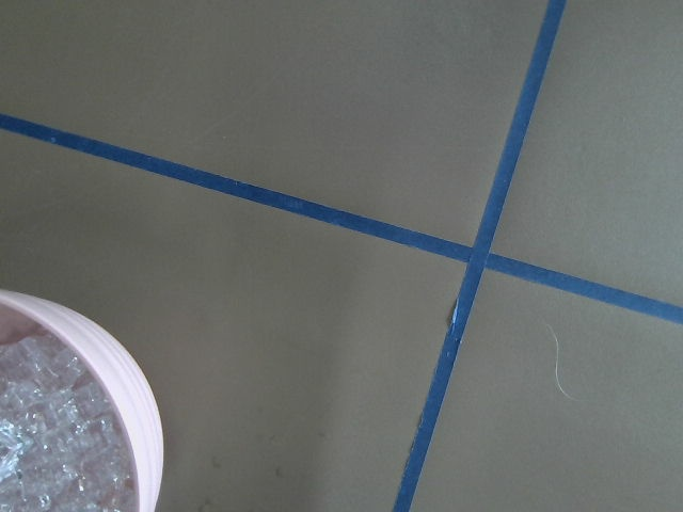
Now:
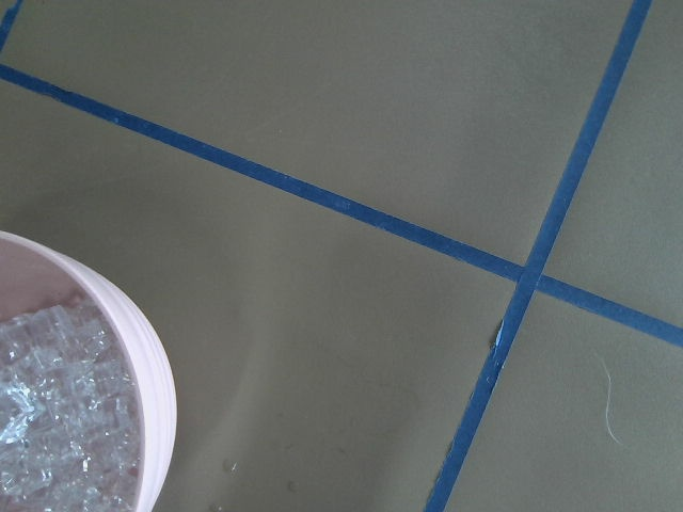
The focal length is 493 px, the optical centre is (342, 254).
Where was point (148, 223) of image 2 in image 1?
[104, 242]
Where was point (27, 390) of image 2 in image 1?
[11, 426]
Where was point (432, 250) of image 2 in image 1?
[386, 240]
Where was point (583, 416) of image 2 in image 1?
[535, 377]
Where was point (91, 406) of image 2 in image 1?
[77, 431]
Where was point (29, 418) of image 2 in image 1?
[19, 453]
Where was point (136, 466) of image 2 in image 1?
[130, 478]
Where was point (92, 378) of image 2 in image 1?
[73, 404]
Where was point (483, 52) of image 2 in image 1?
[417, 40]
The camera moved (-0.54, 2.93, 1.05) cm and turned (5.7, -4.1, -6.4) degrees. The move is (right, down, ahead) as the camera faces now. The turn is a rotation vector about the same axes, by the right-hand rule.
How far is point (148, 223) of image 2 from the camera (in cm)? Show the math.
Match in image 1: (104, 242)
Lens distortion: small
With the camera's turn undone = (104, 242) rotated by (-5.7, 4.1, 6.4) degrees = (146, 267)
Shift in y = 267 - 223 = 44 px
Pixels from centre = 267 - 254 = 13 px
Depth = (focal length * move down - pixels from centre * move ahead) / shift = (493 * 2.93 - 13 * 1.05) / 44 = (1444.49 - 13.65) / 44 = 1430.84 / 44 = 32.5 cm
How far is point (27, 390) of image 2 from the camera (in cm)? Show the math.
Match in image 1: (11, 426)
Lens distortion: small
With the camera's turn undone = (11, 426) rotated by (-5.7, 4.1, 6.4) degrees = (30, 437)
Shift in y = 437 - 390 = 47 px
Pixels from centre = 437 - 254 = 183 px
Depth = (focal length * move down - pixels from centre * move ahead) / shift = (493 * 2.93 - 183 * 1.05) / 47 = (1444.49 - 192.15) / 47 = 1252.34 / 47 = 26.6 cm
